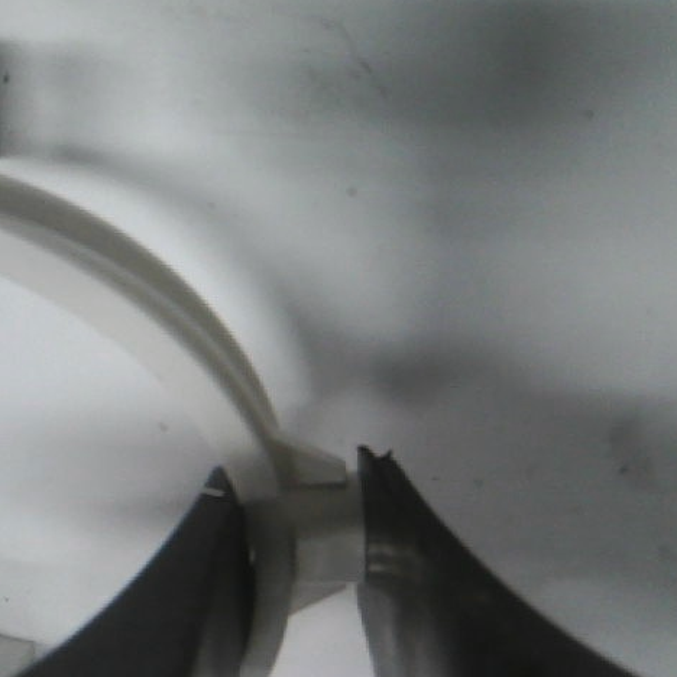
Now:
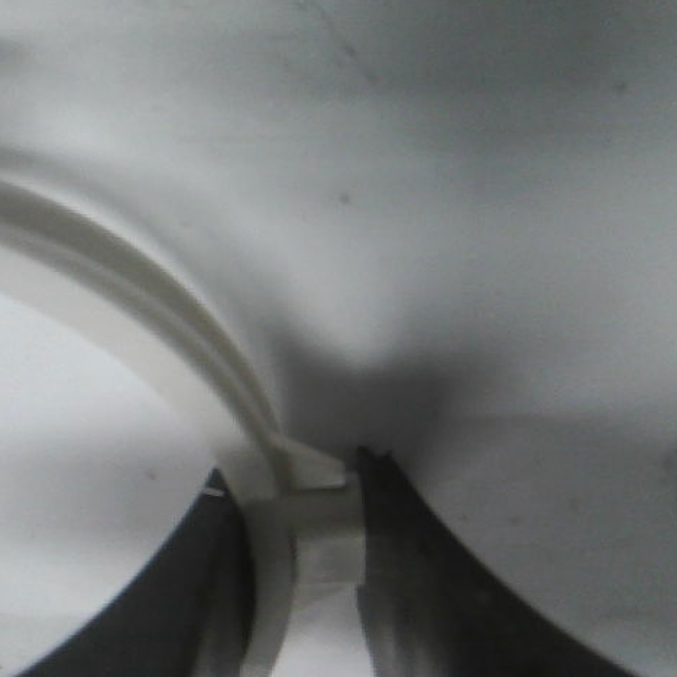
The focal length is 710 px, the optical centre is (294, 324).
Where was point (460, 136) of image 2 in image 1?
[455, 149]
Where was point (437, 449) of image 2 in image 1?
[418, 418]
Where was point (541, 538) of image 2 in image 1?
[503, 501]
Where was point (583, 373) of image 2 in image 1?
[546, 358]
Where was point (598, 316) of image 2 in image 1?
[560, 308]
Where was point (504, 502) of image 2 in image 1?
[472, 468]
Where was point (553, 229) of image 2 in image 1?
[527, 232]
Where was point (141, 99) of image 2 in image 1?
[186, 98]
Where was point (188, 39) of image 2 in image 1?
[231, 51]
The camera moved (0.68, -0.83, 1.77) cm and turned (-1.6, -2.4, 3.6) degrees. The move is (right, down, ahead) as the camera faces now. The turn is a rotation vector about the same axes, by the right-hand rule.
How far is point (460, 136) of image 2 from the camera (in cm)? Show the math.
Match in image 1: (455, 149)
Lens distortion: small
Without the rotation = (455, 149) rotated by (1.6, 2.4, -3.6) degrees = (476, 115)
Shift in y = 115 - 136 = -21 px
Pixels from centre = 115 - 324 = -209 px
Depth = (focal length × move down - pixels from centre × move ahead) / shift = (710 × (-0.83) - (-209) × 1.77) / (-21) = (-589.3 - (-369.93)) / (-21) = -219.37 / (-21) = 10.4 cm
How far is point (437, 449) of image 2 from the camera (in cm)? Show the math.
Match in image 1: (418, 418)
Lens distortion: small
Without the rotation = (418, 418) rotated by (1.6, 2.4, -3.6) degrees = (454, 390)
Shift in y = 390 - 449 = -59 px
Pixels from centre = 390 - 324 = 66 px
Depth = (focal length × move down - pixels from centre × move ahead) / shift = (710 × (-0.83) - 66 × 1.77) / (-59) = (-589.3 - 116.82) / (-59) = -706.12 / (-59) = 12.0 cm
